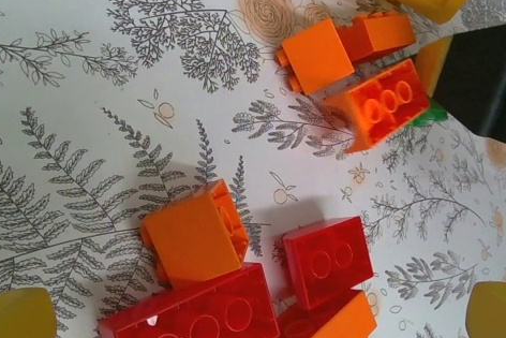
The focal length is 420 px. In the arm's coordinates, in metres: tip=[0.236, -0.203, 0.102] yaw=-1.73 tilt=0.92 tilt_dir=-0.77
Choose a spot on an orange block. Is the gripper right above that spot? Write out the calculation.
Orange block: pixel (197, 235)
Going straight down, the gripper lands at: (122, 287)
Gap right in the picture ≈ 0.019 m
Gap up in the picture ≈ 0.019 m
Picture right, in the arm's axes = (cos(yaw), sin(yaw)) = (cos(-1.73), sin(-1.73)) = (-0.159, -0.987)
Picture up, in the arm's axes = (-sin(yaw), cos(yaw)) = (0.987, -0.159)
Move = gap right * picture right + gap up * picture up = 0.019 * (-0.159, -0.987) + 0.019 * (0.987, -0.159) = (0.016, -0.022) m
Target = tip + move = (0.236, -0.203) + (0.016, -0.022) = (0.252, -0.225) m
Length of the move = sqrt(0.016^2 + (-0.022)^2) = 0.027 m
Lined up (within 0.02 m)? 0.027 >= 0.02, so no
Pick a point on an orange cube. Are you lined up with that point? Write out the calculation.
Orange cube: pixel (378, 106)
Going straight down, the gripper lands at: (122, 287)
Gap right in the picture ≈ 0.114 m
Gap up in the picture ≈ 0.086 m
Picture right, in the arm's axes = (cos(yaw), sin(yaw)) = (cos(-1.73), sin(-1.73)) = (-0.159, -0.987)
Picture up, in the arm's axes = (-sin(yaw), cos(yaw)) = (0.987, -0.159)
Move = gap right * picture right + gap up * picture up = 0.114 * (-0.159, -0.987) + 0.086 * (0.987, -0.159) = (0.067, -0.126) m
Target = tip + move = (0.236, -0.203) + (0.067, -0.126) = (0.303, -0.329) m
Length of the move = sqrt(0.067^2 + (-0.126)^2) = 0.143 m
Lined up (within 0.02 m)? 0.143 >= 0.02, so no
